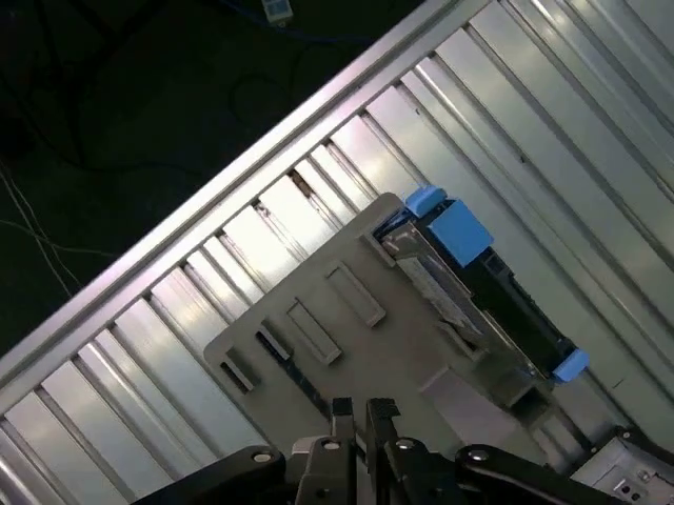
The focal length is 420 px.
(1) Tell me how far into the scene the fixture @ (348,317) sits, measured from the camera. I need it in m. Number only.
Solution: 0.340
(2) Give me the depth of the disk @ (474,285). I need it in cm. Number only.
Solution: 19.7
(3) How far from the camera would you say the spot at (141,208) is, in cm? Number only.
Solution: 117.6
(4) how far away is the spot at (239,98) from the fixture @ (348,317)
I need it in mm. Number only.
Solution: 1017
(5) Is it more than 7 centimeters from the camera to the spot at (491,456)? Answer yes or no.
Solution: Yes
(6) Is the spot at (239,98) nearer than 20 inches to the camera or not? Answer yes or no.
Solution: No
